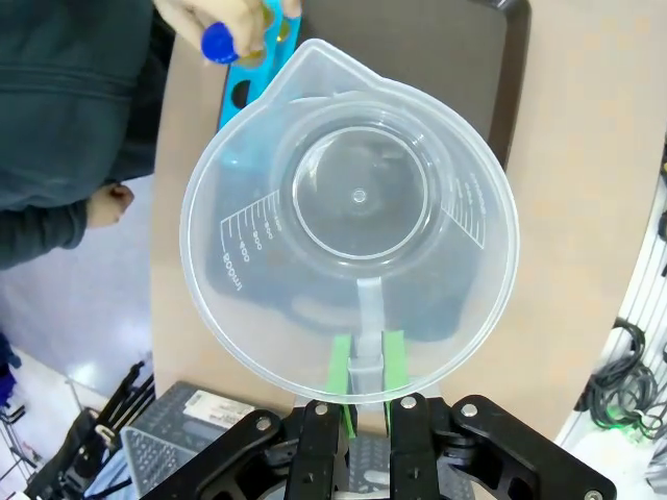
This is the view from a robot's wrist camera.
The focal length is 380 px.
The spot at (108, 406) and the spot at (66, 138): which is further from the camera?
The spot at (108, 406).
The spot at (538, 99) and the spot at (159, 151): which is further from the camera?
The spot at (159, 151).
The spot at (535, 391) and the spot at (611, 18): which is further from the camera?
The spot at (535, 391).
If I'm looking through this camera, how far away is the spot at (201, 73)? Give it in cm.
37.0 centimetres.
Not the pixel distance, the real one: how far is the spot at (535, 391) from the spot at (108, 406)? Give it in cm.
150.1 centimetres.
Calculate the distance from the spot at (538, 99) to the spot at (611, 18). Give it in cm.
16.0 centimetres.
